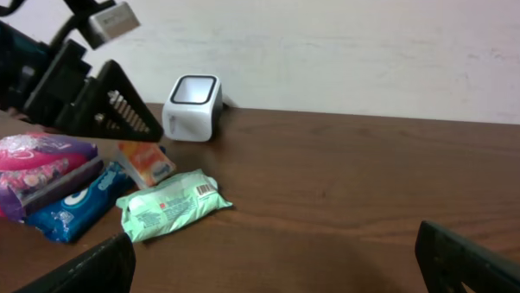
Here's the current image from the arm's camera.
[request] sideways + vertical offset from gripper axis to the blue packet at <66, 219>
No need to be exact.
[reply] Move 0.22m left and 0.12m down.
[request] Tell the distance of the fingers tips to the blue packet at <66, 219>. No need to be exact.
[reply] About 0.31m straight-line.
